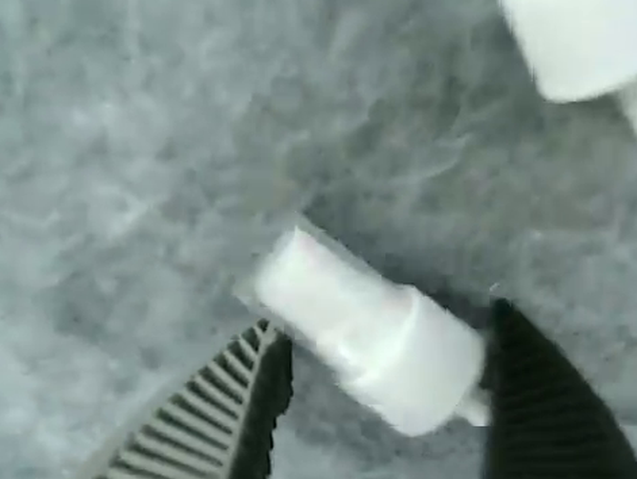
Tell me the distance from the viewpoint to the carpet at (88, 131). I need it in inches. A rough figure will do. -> 4 inches.
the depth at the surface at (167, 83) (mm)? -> 103 millimeters.
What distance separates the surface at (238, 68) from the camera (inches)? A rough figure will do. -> 4 inches.
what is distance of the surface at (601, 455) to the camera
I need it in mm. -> 82 millimeters.
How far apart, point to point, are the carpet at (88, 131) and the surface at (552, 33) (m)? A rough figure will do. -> 0.08 meters.
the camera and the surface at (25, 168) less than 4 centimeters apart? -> No.
